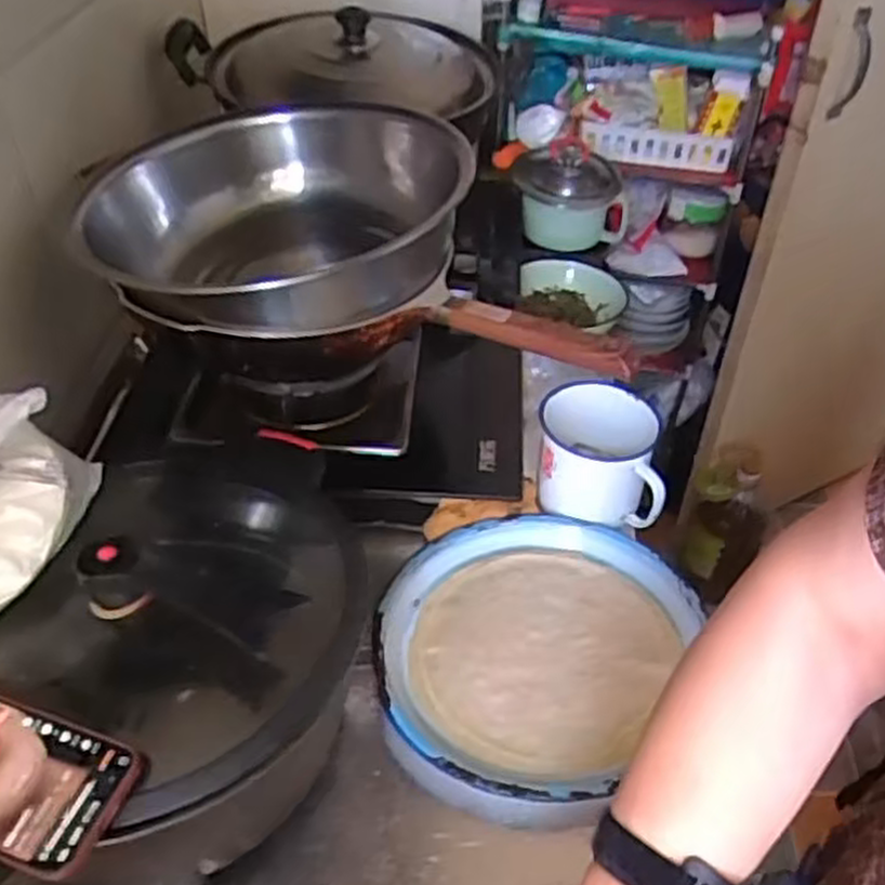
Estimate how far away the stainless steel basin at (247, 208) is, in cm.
79.1
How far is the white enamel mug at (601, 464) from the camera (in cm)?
89.4
